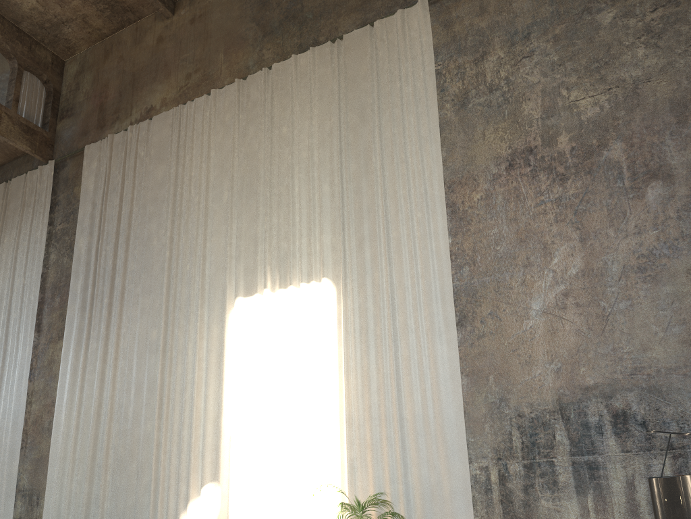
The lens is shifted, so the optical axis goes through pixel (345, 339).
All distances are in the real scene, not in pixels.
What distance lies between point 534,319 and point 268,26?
7.62 m

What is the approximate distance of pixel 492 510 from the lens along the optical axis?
706cm

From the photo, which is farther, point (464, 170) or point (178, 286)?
point (178, 286)

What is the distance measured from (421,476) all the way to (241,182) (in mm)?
5790

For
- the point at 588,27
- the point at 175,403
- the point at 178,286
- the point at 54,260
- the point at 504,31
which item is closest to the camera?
the point at 588,27

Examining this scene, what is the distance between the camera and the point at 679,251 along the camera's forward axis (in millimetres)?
6772

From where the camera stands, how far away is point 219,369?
9366 millimetres

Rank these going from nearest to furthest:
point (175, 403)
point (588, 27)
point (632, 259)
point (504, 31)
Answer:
point (632, 259) → point (588, 27) → point (504, 31) → point (175, 403)

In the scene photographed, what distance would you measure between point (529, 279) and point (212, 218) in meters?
5.60

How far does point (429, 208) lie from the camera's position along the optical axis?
8.27 metres

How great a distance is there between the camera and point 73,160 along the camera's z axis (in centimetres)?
1293

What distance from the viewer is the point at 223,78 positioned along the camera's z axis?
11.2m

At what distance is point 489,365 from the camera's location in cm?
749

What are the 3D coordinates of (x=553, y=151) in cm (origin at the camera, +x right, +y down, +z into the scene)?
(273, -246, 777)

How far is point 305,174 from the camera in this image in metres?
9.47

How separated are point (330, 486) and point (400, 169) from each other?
4602 millimetres

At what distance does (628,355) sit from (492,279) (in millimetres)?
1895

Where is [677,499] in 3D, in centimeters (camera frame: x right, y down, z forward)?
(223, 107, 398)

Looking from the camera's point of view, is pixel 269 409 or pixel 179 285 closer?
pixel 269 409

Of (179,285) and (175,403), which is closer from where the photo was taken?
(175,403)

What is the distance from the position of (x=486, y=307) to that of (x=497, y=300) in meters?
0.16

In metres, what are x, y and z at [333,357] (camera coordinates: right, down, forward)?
(-0.18, 0.26, 8.44)

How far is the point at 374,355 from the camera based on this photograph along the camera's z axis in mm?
8120
